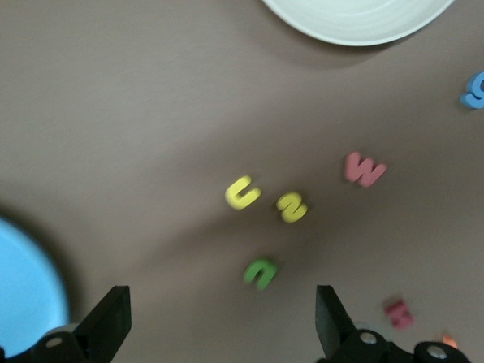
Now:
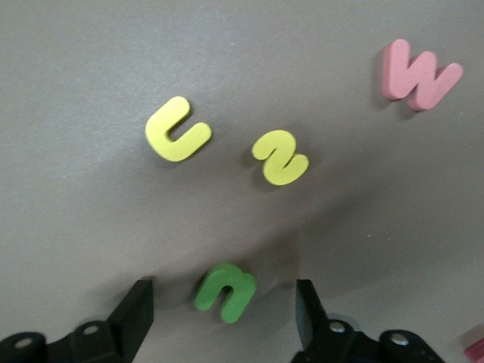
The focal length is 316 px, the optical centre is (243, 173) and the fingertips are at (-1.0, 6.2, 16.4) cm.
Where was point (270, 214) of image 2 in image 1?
[284, 235]
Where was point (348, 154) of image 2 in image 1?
[327, 206]
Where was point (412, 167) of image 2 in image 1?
[359, 213]
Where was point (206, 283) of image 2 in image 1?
[249, 269]
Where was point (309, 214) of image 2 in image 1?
[305, 236]
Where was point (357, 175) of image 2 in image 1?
[331, 216]
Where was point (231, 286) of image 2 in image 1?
[262, 271]
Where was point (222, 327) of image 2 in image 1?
[255, 292]
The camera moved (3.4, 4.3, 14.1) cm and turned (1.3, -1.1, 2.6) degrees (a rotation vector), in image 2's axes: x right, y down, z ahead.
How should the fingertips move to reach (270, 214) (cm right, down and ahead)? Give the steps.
Same point in image 1: (284, 235)
Lens distortion: small
With the camera's turn undone = (284, 235) rotated by (-1.3, 1.1, -2.6) degrees = (293, 241)
Shift in y = 241 - 214 = 27 px
Pixels from centre = 241 - 173 = 68 px
Depth = (focal length × move down - pixels from centre × move ahead) / shift = (316 × 4.3 - 68 × 14.1) / 27 = (1358.8 - 958.8) / 27 = 400 / 27 = 14.8 cm
Right of the camera = (x - centre x) × depth / focal length = (270 - 243) × 14.8 / 316 = 1.3 cm
Down from the camera = (y - centre y) × depth / focal length = (214 - 173) × 14.8 / 316 = 1.9 cm
Offset = (right, down, depth) - fingertips = (1.3, 1.9, 14.8) - (-1.0, 6.2, 16.4) = (2.3, -4.3, -1.6) cm
Between the fingers? no
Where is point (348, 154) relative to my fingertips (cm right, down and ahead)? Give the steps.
Same point in image 1: (327, 206)
Lens distortion: small
With the camera's turn undone = (327, 206) rotated by (-1.3, 1.1, -2.6) degrees = (335, 209)
Shift in y = 209 - 154 = 55 px
Pixels from centre = 209 - 173 = 36 px
Depth = (focal length × move down - pixels from centre × move ahead) / shift = (316 × 4.3 - 36 × 14.1) / 55 = (1358.8 - 507.6) / 55 = 851.2 / 55 = 15.5 cm
Right of the camera = (x - centre x) × depth / focal length = (348 - 243) × 15.5 / 316 = 5.2 cm
Down from the camera = (y - centre y) × depth / focal length = (154 - 173) × 15.5 / 316 = -0.9 cm
Offset = (right, down, depth) - fingertips = (5.2, -0.9, 15.5) - (-1.0, 6.2, 16.4) = (6.2, -7.1, -0.9) cm
Between the fingers? no
